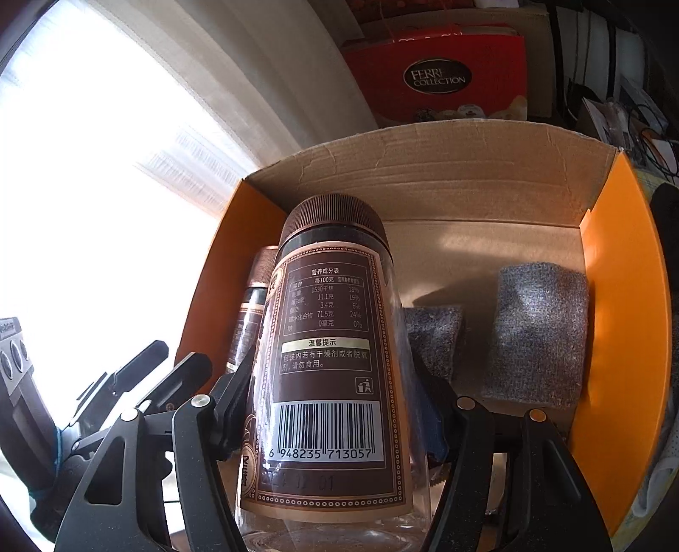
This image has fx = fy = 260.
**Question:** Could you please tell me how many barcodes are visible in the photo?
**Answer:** There is one barcode visible.

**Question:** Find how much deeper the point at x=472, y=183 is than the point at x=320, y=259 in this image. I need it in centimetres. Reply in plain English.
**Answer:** 6.3 centimetres.

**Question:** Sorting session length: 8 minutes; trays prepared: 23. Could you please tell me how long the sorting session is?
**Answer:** The sorting session is 8 minutes long.

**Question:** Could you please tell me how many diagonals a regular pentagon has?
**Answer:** A regular pentagon has five diagonals.

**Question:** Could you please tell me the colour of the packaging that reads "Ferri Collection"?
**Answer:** Red

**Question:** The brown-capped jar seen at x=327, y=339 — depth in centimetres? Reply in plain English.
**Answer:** About 7.8 centimetres.

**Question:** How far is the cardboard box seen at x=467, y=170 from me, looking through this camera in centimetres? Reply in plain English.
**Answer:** Maybe 15.2 centimetres.

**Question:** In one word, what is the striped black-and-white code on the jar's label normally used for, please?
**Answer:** Scanning

